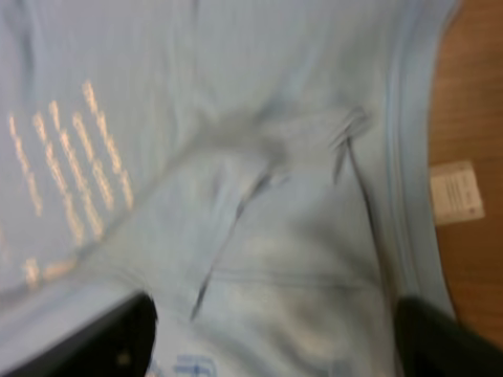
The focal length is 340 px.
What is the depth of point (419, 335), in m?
0.079
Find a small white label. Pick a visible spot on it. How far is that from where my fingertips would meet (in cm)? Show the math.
Where the fingertips would meet: pixel (274, 311), depth ≈ 9.5 cm
Small white label: pixel (456, 194), depth ≈ 18.1 cm
Forward = object depth - fingertip depth = 18.1 - 9.5 = 8.6 cm
Right of the fingertips ≈ 9.7 cm
Down from the fingertips ≈ -3.1 cm
Distance = √(forward² + right² + down²) = √(8.6² + 9.7² + (-3.1)²) = 13.3 cm
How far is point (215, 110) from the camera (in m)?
0.222
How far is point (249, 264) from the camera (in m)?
0.224
